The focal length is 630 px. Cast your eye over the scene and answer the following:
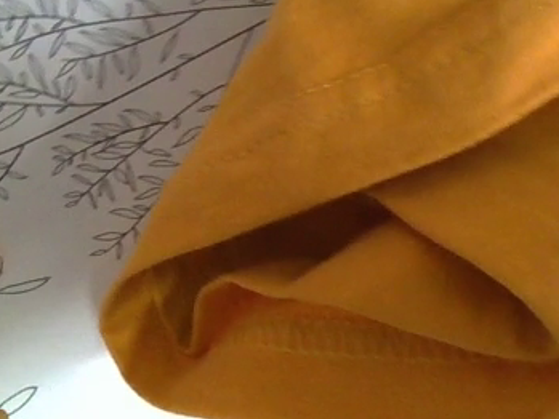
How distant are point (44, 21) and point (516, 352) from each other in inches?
4.88

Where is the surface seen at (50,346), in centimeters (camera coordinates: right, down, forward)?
(-5.2, 3.1, 14.4)

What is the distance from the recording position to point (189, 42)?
0.510ft

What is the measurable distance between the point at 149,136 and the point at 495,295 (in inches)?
3.44

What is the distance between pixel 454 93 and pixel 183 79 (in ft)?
0.241

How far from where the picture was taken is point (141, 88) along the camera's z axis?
0.152 metres

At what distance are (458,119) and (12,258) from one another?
10.1cm

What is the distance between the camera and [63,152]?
0.479 ft

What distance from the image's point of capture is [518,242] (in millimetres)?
108

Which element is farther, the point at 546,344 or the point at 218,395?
the point at 218,395

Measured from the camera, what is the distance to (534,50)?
0.102m

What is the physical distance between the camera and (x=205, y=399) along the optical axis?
0.134 m

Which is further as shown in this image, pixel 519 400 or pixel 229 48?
pixel 229 48

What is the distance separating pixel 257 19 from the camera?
160 millimetres

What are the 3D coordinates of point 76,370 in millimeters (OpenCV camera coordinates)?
(-46, 37, 145)

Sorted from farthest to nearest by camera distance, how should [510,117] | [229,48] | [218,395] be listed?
1. [229,48]
2. [218,395]
3. [510,117]

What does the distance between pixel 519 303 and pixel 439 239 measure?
0.061ft

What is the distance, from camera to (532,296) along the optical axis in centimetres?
10.3

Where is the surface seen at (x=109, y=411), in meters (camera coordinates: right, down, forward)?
(-0.039, 0.047, 0.147)

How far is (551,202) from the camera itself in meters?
0.108

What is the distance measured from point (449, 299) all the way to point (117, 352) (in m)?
0.075

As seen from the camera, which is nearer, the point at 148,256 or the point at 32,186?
the point at 148,256

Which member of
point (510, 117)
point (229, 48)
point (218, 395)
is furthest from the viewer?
point (229, 48)
